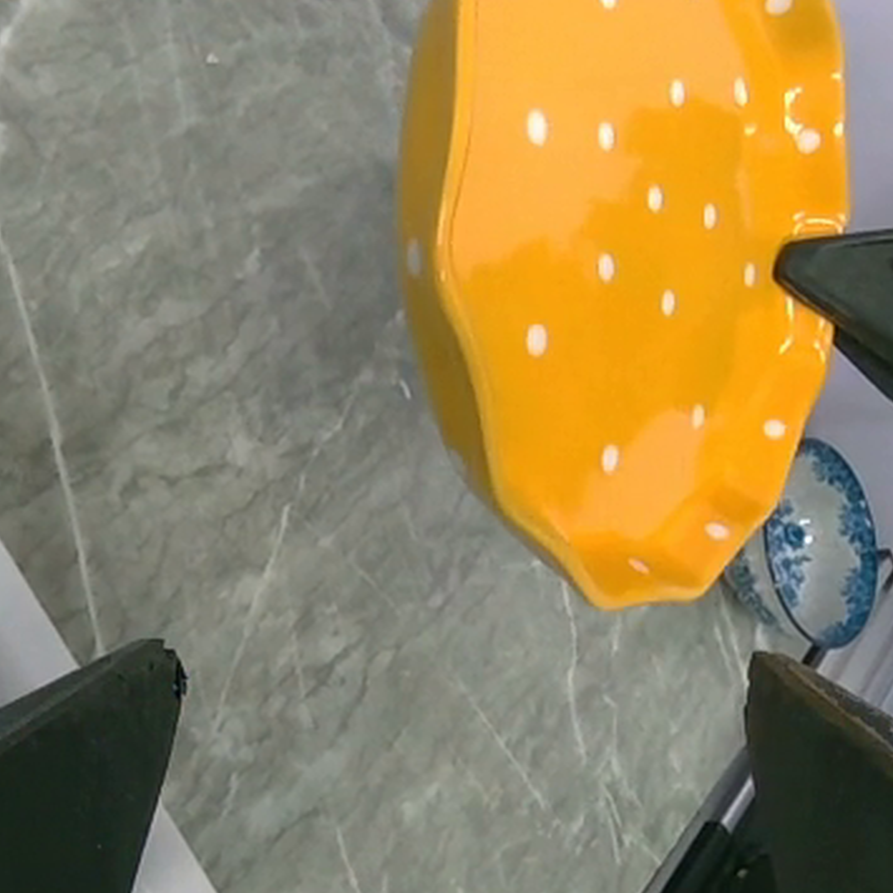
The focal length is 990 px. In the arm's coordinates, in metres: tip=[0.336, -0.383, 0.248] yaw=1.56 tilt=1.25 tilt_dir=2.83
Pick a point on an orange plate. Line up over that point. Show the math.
Orange plate: at (630, 272)
Spot straight below the gripper: (10, 733)
Error right in the image ≈ 0.086 m
Error up in the image ≈ 0.118 m
Image right, in the arm's axes = (cos(yaw), sin(yaw)) = (cos(1.56), sin(1.56)) = (0.011, 1.000)
Image up, in the arm's axes = (-sin(yaw), cos(yaw)) = (-1.000, 0.011)
Move = error right · image right + error up · image up = 0.086 · (0.011, 1.000) + 0.118 · (-1.000, 0.011) = (-0.117, 0.087) m
Goal = tip + move = (0.336, -0.383) + (-0.117, 0.087) = (0.219, -0.296) m
Length of the move = √((-0.117)² + 0.087²) = 0.146 m
Already lined up (within 0.02 m)? 0.146 ≥ 0.02, so no
